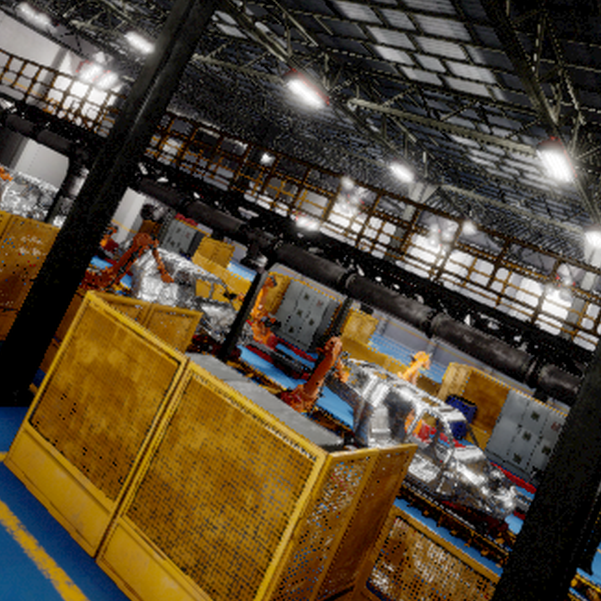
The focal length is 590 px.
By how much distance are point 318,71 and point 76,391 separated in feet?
42.8

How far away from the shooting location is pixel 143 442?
7099 mm

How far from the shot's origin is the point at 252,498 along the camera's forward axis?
604 centimetres

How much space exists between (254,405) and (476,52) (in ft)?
31.6

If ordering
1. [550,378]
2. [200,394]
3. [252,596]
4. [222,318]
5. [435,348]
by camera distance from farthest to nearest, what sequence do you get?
[435,348]
[222,318]
[550,378]
[200,394]
[252,596]

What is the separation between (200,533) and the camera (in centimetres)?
645

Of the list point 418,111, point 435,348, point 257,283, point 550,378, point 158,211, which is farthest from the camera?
point 435,348

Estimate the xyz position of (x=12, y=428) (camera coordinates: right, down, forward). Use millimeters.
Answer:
(-3759, 1620, 9024)

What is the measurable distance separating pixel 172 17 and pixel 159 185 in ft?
21.1

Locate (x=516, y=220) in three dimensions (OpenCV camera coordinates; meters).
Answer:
(11.02, -4.06, 28.38)

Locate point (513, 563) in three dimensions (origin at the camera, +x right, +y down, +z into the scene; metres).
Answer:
(1.86, 2.22, 5.17)

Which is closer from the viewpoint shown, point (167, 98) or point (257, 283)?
point (167, 98)

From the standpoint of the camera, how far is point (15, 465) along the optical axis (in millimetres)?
8044

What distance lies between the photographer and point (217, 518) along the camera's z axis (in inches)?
246

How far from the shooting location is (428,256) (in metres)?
39.1

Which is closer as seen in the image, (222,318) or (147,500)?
(147,500)

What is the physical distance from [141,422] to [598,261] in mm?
16925

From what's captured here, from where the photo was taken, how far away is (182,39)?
9.08 meters

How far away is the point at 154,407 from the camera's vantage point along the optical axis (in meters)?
6.97

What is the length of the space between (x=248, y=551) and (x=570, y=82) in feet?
33.1

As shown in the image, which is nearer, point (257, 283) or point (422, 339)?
point (257, 283)

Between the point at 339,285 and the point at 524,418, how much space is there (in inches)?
383

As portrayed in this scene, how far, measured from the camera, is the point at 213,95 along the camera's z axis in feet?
108
